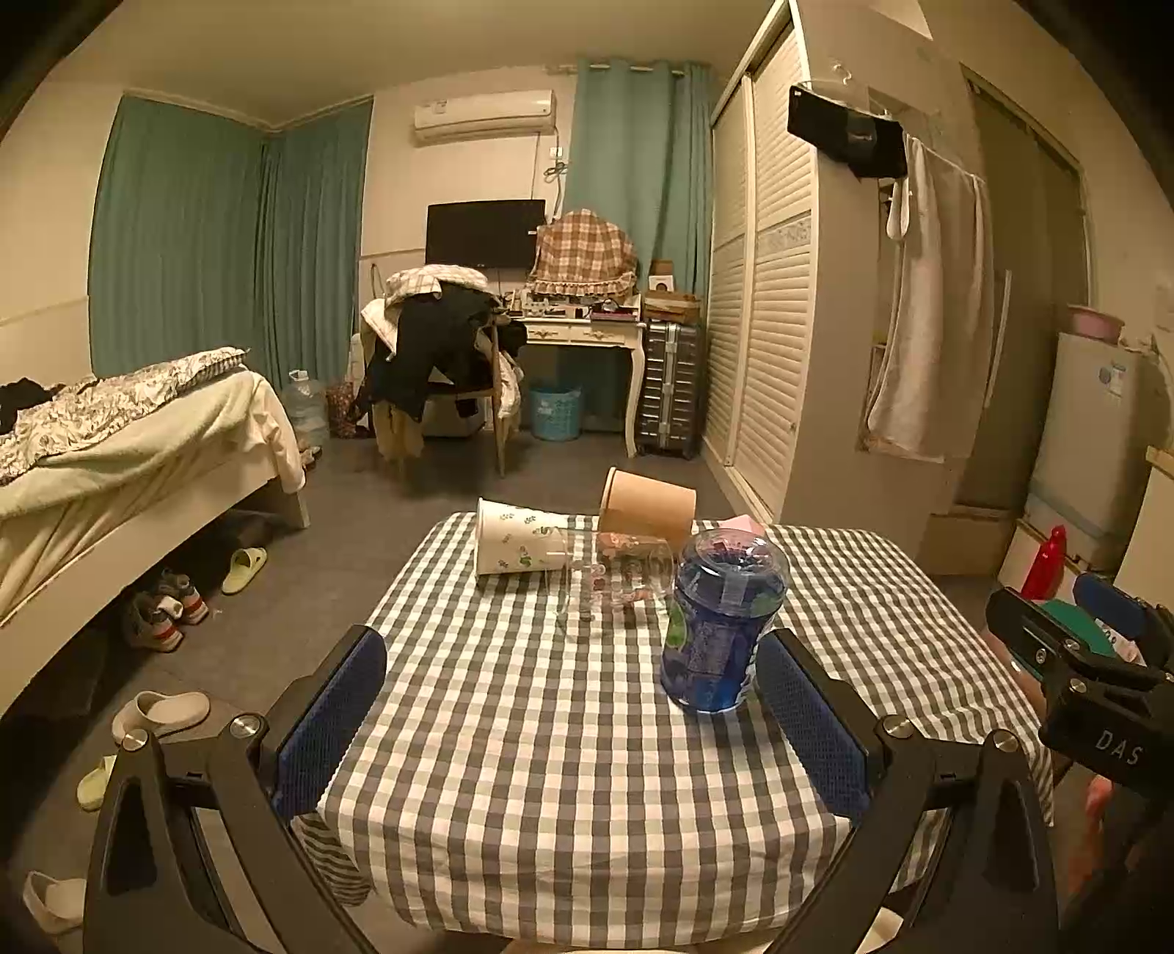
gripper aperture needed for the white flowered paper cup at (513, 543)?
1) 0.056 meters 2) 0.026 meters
1
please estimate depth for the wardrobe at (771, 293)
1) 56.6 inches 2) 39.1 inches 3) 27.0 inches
1
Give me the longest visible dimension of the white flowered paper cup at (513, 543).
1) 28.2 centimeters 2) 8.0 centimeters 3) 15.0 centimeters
2
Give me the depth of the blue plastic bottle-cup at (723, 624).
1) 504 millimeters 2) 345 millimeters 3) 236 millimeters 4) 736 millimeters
3
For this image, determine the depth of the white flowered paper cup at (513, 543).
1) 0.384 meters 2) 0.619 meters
1
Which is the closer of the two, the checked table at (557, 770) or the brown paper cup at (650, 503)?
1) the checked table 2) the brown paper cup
1
